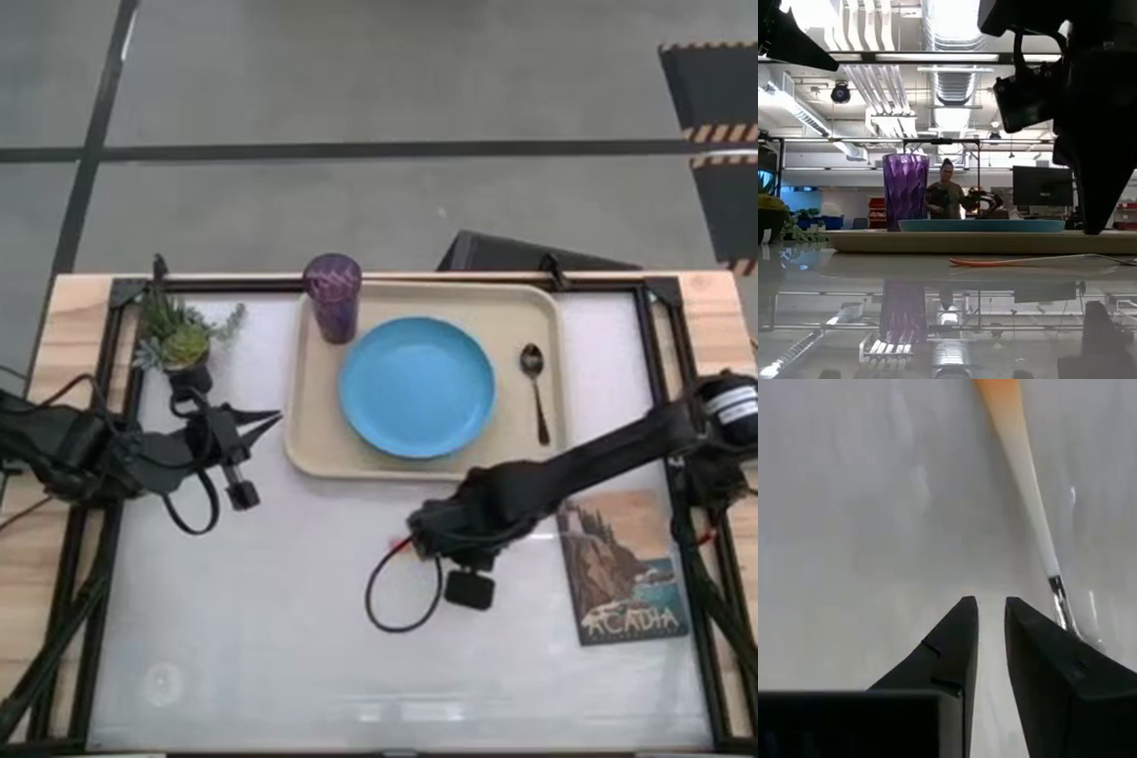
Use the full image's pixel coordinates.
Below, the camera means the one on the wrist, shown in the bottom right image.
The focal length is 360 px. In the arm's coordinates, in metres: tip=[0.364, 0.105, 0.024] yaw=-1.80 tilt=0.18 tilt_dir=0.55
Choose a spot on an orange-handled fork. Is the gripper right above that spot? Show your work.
Orange-handled fork: pixel (1028, 468)
Spot straight below the gripper: (1000, 586)
Gap right in the image ≈ 0.008 m
Gap up in the image ≈ 0.043 m
Image right, in the arm's axes = (cos(yaw), sin(yaw)) = (cos(-1.80), sin(-1.80)) = (-0.227, -0.974)
Image up, in the arm's axes = (-sin(yaw), cos(yaw)) = (0.974, -0.227)
Move = gap right × image right + gap up × image up = 0.008 × (-0.227, -0.974) + 0.043 × (0.974, -0.227) = (0.040, -0.018) m
Target = tip + move = (0.364, 0.105) + (0.040, -0.018) = (0.404, 0.087) m
Distance to move = √(0.040² + (-0.018)²) = 0.044 m
Lined up (within 0.02 m)? 0.044 ≥ 0.02, so no
